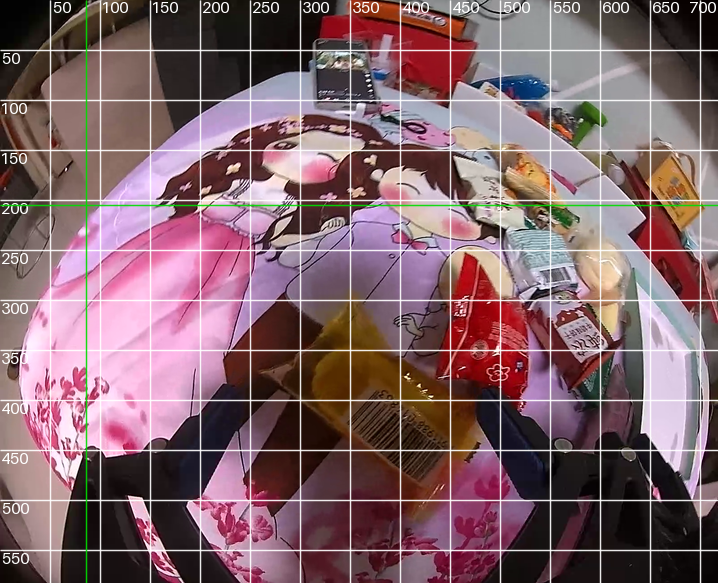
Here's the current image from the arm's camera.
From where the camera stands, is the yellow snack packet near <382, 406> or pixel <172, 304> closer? yellow snack packet near <382, 406>
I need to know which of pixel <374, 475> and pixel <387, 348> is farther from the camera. pixel <387, 348>
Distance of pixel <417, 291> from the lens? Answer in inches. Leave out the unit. 6.9
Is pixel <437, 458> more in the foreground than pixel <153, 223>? yep
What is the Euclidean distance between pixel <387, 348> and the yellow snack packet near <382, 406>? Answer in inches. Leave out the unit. 2.1
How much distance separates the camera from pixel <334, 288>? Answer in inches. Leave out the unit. 6.7
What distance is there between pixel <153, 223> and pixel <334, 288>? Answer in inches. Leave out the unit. 6.3
